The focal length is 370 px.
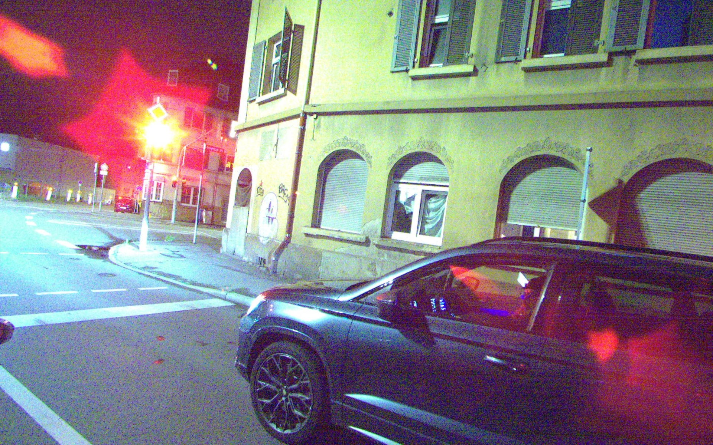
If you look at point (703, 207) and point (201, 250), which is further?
point (201, 250)

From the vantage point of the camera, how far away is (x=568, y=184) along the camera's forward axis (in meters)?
6.35

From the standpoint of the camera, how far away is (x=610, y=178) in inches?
233

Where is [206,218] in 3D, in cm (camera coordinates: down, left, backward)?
(-115, 1301, -3147)

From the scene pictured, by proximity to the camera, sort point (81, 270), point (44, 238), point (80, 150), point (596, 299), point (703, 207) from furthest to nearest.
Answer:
point (80, 150) > point (44, 238) > point (81, 270) > point (703, 207) > point (596, 299)

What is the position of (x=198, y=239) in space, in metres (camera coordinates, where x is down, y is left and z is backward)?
(0.31, 7.60, -17.42)

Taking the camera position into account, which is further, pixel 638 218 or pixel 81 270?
pixel 81 270

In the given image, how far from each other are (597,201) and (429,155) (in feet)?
10.1

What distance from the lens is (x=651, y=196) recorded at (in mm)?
5834

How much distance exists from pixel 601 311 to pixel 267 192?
897 centimetres

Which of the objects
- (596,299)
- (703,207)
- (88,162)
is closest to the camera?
(596,299)

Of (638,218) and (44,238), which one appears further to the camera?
(44,238)

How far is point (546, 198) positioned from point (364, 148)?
3.73m

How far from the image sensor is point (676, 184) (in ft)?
18.8

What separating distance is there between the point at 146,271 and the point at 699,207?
33.6 ft

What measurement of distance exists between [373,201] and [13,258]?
7581 mm

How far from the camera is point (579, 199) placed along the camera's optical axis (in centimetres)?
631

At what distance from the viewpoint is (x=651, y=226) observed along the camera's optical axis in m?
5.83

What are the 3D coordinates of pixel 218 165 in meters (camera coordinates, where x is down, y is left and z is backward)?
(-5.59, 12.24, -32.03)

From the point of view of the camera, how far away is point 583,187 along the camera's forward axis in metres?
6.26

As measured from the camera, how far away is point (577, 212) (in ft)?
20.6

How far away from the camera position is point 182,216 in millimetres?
30549

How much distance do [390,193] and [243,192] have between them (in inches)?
214
